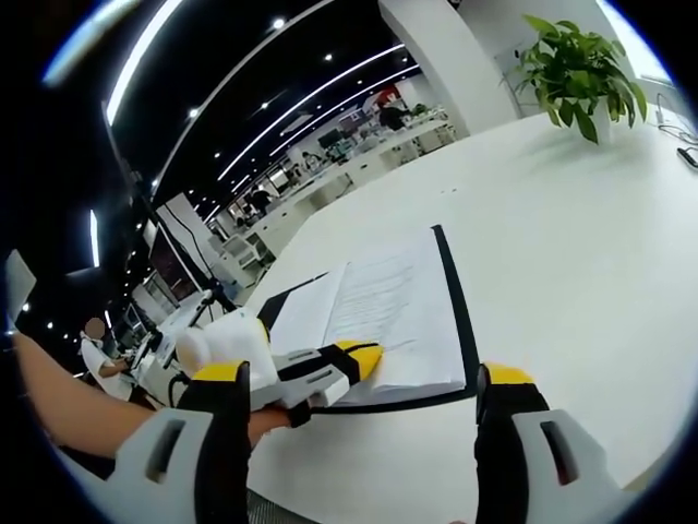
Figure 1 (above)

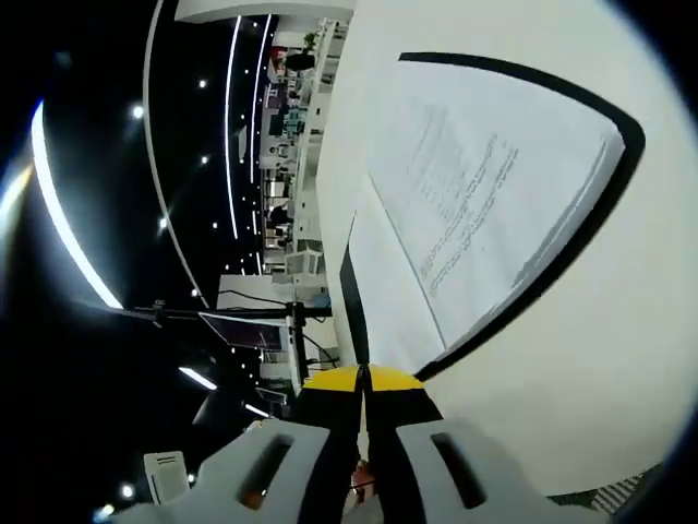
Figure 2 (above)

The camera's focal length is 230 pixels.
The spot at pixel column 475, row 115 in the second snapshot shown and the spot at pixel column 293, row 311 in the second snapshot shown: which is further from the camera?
the spot at pixel column 293, row 311 in the second snapshot shown
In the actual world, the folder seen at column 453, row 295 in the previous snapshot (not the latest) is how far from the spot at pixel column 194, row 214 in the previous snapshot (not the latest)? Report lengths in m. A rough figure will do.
5.2 m
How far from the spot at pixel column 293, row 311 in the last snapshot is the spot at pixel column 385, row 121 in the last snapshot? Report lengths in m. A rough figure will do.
0.5 m
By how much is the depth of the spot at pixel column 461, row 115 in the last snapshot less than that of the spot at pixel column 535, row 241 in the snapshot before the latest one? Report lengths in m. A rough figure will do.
0.1 m
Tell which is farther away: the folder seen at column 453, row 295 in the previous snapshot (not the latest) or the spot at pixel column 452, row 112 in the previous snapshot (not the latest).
the spot at pixel column 452, row 112 in the previous snapshot (not the latest)
